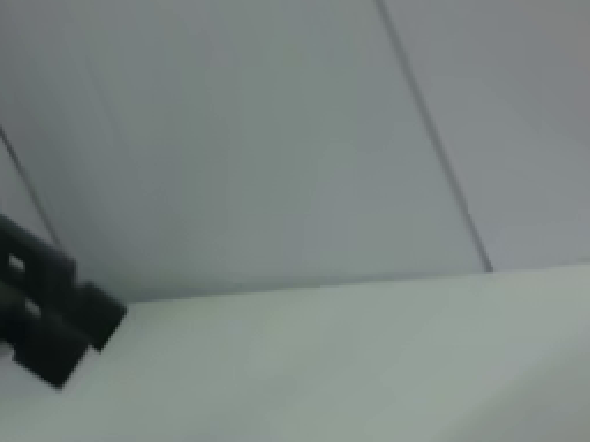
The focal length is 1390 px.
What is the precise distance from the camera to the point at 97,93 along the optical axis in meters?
0.876

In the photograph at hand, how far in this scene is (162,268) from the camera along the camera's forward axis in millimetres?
913

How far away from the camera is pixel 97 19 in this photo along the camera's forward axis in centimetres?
83.8

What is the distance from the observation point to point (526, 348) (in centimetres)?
57.2

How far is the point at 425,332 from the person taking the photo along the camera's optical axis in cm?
64.1

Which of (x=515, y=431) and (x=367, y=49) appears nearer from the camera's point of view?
(x=515, y=431)

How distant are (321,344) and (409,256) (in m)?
0.075

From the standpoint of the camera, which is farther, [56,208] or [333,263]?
[56,208]

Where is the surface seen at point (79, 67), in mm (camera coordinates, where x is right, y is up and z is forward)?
(-135, 97, 880)

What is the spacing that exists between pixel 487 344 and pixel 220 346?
0.663 feet

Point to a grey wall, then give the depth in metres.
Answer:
(160,28), 0.796 metres

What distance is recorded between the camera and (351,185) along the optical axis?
0.734 meters

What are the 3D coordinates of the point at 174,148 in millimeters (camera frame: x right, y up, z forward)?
(-73, 44, 841)

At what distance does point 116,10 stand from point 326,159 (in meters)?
0.171

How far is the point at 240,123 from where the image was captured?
78.0cm

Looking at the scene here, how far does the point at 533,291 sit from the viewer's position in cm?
63.0

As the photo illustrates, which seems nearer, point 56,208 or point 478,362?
point 478,362

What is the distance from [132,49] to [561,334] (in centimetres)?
35.8
